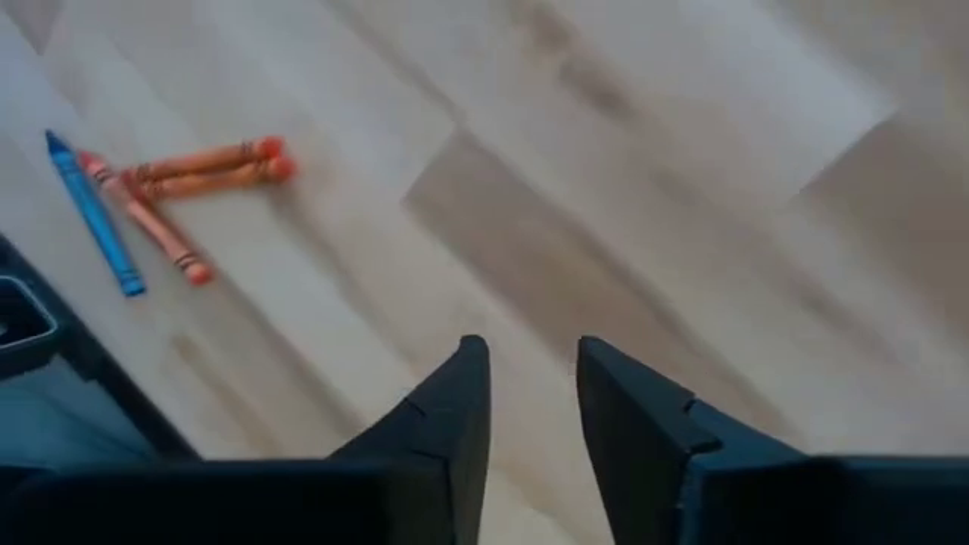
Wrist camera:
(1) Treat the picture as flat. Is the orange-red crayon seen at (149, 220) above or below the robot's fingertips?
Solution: Above
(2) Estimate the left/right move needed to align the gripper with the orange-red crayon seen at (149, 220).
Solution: Left: 17 centimetres
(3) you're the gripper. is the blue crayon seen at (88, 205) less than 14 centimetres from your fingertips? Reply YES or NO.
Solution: NO
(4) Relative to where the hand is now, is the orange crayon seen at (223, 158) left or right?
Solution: Left
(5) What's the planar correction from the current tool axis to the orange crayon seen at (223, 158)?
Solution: Left: 13 centimetres, then up: 3 centimetres
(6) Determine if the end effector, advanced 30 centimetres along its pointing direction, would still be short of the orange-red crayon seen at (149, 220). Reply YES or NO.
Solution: NO
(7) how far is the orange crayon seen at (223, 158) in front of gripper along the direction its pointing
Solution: 12 centimetres
